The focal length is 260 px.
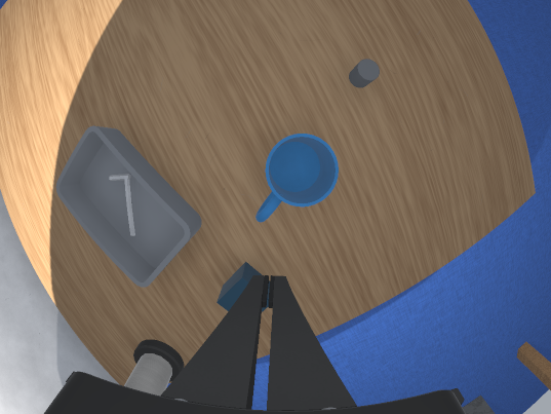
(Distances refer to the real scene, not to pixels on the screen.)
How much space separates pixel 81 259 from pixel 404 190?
0.50 m

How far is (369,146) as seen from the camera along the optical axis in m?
0.31

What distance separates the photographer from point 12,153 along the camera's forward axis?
29.9 centimetres

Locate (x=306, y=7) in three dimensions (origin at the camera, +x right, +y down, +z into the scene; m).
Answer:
(0.039, -0.263, 0.272)

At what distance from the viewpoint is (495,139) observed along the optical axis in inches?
11.99

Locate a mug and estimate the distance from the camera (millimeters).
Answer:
(299,173), 311 millimeters

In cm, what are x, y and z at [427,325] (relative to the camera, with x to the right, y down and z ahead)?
(80.6, 63.0, 112.4)

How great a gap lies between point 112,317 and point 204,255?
0.23 meters

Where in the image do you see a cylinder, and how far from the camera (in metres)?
(364, 73), 0.255 metres

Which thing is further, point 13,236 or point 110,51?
point 13,236

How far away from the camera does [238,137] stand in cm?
30.6

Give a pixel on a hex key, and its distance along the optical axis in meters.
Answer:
[128, 198], 0.309 meters

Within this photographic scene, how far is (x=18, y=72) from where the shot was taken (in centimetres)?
26.9

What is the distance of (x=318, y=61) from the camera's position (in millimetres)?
288

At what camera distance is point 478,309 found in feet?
3.69

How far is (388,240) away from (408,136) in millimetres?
145

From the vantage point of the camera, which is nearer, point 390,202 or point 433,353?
point 390,202

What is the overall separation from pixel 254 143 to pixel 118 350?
441mm

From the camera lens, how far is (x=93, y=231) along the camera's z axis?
281 mm

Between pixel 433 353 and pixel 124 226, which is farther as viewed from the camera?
pixel 433 353
